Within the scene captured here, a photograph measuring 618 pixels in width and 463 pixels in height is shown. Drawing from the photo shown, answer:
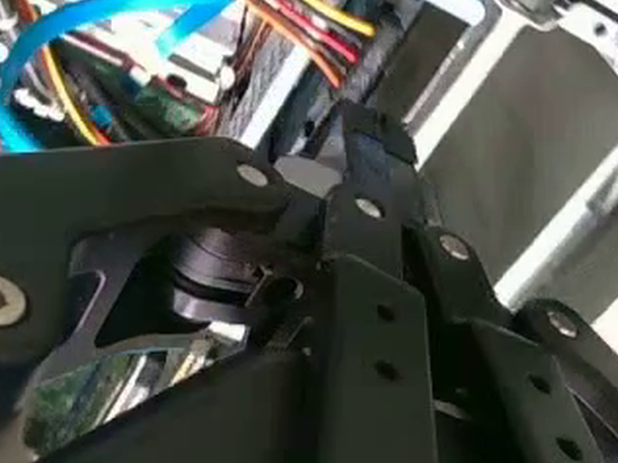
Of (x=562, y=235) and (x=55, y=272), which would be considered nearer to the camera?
(x=55, y=272)

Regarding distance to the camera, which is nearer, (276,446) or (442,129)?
(276,446)

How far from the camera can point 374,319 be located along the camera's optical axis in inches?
3.50

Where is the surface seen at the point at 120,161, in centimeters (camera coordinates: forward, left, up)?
(9.9, 2.4, 0.9)

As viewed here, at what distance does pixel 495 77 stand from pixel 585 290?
149mm

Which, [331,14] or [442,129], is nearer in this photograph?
[331,14]

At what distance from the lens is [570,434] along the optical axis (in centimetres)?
8.7

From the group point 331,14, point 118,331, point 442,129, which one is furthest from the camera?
point 442,129

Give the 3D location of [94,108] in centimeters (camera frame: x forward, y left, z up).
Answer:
(30.1, 8.3, 4.8)

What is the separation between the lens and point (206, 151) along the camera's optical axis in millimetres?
112

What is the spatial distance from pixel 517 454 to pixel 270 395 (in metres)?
0.027

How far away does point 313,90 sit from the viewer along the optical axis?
200mm

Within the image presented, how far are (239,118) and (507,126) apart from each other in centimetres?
11.4

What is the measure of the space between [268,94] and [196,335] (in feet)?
0.350

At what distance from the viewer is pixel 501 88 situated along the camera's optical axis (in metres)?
0.319

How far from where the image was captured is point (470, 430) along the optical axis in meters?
0.092

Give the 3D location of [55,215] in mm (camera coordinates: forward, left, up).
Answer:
(85, 28, 2)

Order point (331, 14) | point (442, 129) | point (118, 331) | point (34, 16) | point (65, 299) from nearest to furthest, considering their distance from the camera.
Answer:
1. point (65, 299)
2. point (118, 331)
3. point (331, 14)
4. point (442, 129)
5. point (34, 16)

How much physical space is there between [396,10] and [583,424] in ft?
0.391

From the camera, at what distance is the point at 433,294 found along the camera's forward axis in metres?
0.115

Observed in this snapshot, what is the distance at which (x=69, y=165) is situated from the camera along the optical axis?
3.67 inches

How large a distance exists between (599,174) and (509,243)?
0.074 meters

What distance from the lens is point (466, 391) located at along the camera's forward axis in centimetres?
10.0
